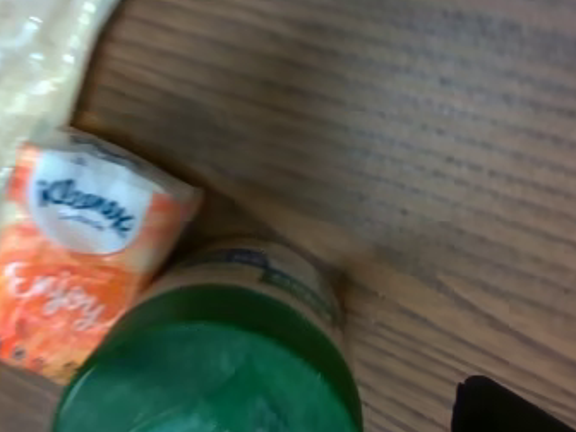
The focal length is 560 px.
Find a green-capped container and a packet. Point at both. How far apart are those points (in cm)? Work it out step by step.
Green-capped container: pixel (210, 412), depth ≈ 10.8 cm
Packet: pixel (100, 210), depth ≈ 16.3 cm
Gap in the image plane ≈ 5.1 cm
Depth gap = 16.3 − 10.8 = 5.5 cm
Distance = √(gap in the image plane² + depth gap²) = √(5.1² + 5.5²) = 7.5 cm
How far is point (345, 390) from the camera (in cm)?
11.2
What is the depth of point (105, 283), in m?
0.167
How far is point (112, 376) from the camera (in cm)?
11.1
